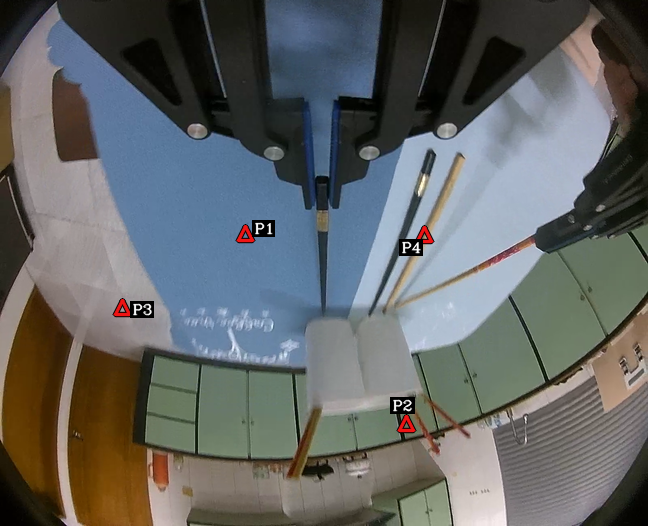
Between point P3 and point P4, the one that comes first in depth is point P4.
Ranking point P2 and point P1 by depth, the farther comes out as point P2.
